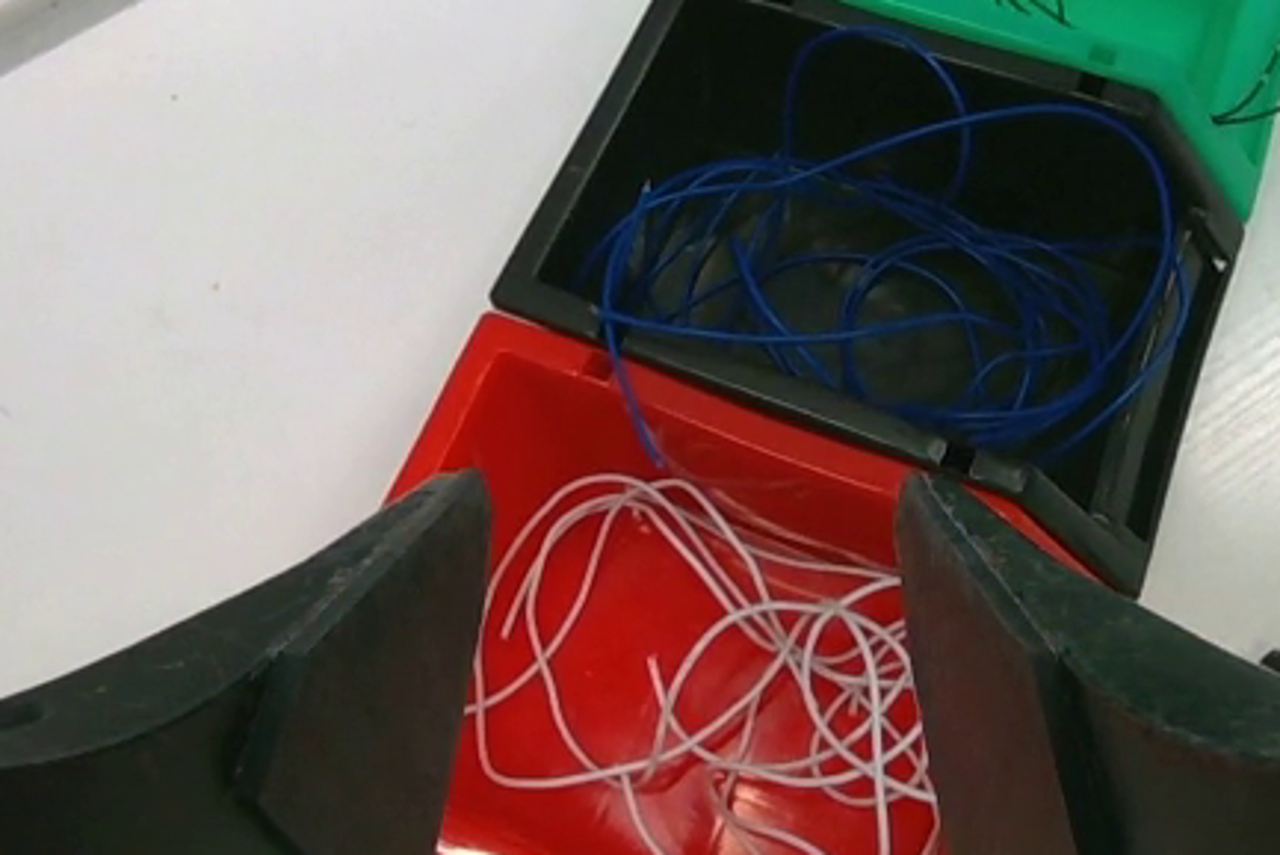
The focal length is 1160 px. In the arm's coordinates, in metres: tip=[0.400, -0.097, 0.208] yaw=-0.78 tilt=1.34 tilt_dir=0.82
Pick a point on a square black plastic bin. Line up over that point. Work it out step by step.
Square black plastic bin: at (699, 90)
Going straight down, the gripper lands at: (780, 722)
Error right in the picture ≈ -0.018 m
Error up in the picture ≈ 0.175 m
Picture right, in the arm's axes = (cos(yaw), sin(yaw)) = (cos(-0.78), sin(-0.78)) = (0.711, -0.703)
Picture up, in the arm's axes = (-sin(yaw), cos(yaw)) = (0.703, 0.711)
Move = error right * picture right + error up * picture up = -0.018 * (0.711, -0.703) + 0.175 * (0.703, 0.711) = (0.110, 0.137) m
Goal = tip + move = (0.400, -0.097) + (0.110, 0.137) = (0.510, 0.040) m
Length of the move = sqrt(0.110^2 + 0.137^2) = 0.176 m
Lined up before moving (within 0.02 m)? 0.176 >= 0.02, so no
